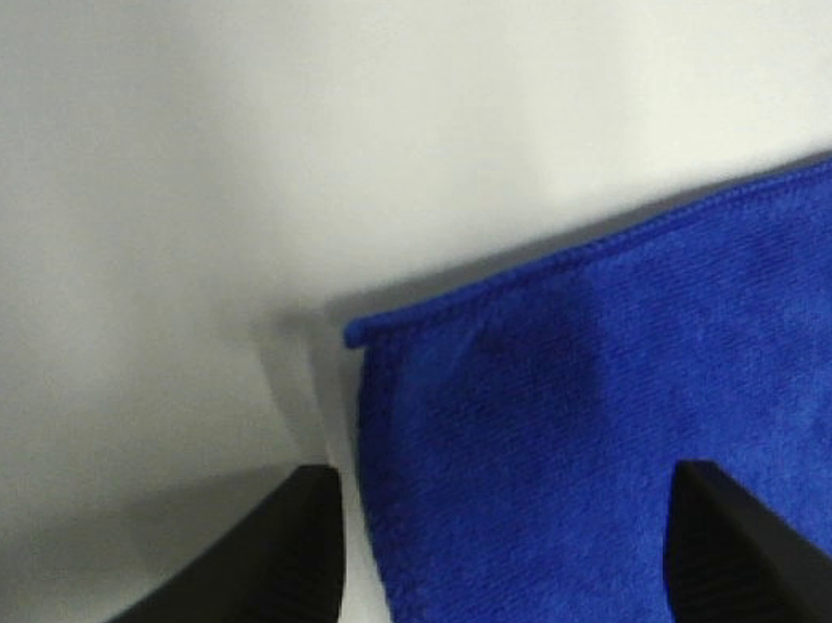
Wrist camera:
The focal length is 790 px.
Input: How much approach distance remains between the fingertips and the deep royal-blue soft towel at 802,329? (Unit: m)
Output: That'd be 0.062 meters.
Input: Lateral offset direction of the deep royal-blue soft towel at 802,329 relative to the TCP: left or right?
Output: My answer: right.
